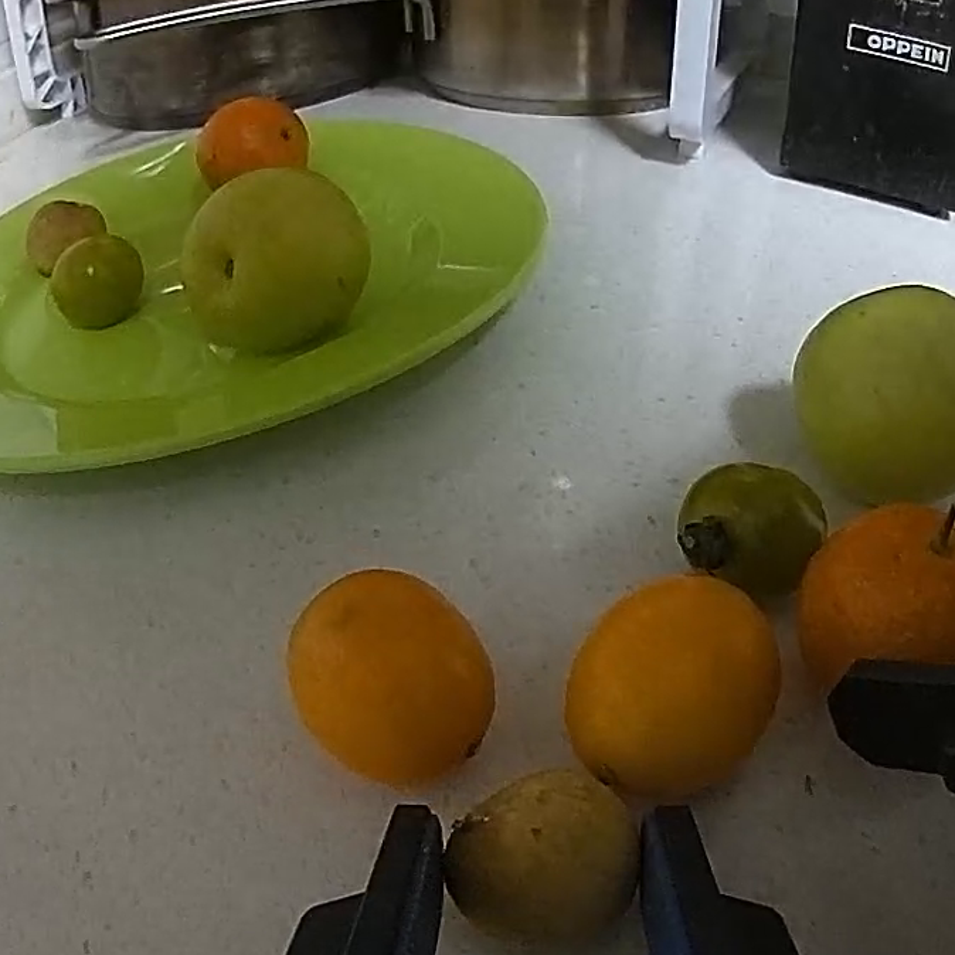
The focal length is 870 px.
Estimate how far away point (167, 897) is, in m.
0.128
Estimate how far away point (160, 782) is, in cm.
14.2
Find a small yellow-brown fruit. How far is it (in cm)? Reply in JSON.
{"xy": [541, 853], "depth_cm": 11.2}
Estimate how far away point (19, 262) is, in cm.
25.5
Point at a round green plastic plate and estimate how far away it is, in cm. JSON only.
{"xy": [407, 328], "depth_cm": 20.6}
